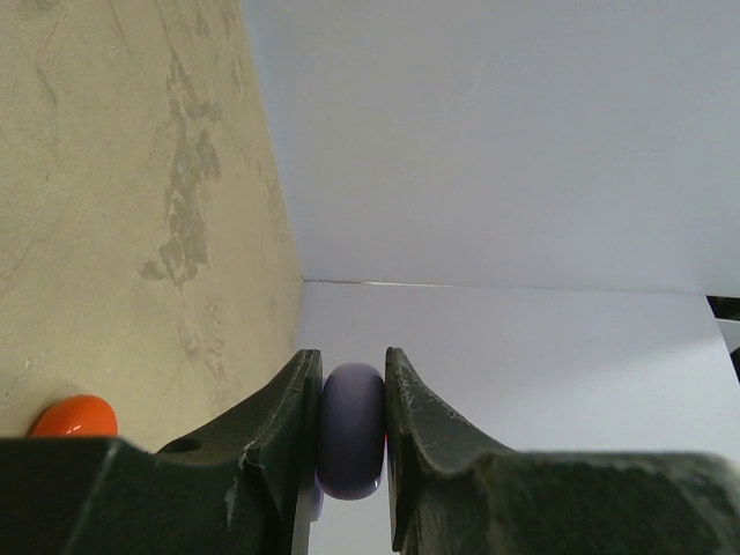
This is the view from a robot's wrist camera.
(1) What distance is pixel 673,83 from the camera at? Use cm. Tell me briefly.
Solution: Pixel 673,83 sits 58.0 centimeters from the camera.
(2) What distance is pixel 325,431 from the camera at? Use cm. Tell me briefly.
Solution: Pixel 325,431 sits 12.8 centimeters from the camera.
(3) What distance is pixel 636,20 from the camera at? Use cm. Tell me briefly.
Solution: Pixel 636,20 sits 51.3 centimeters from the camera.
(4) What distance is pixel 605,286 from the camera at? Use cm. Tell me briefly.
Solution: Pixel 605,286 sits 100.5 centimeters from the camera.
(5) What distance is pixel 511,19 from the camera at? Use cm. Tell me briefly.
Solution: Pixel 511,19 sits 51.0 centimeters from the camera.
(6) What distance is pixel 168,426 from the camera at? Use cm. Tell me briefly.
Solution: Pixel 168,426 sits 34.2 centimeters from the camera.
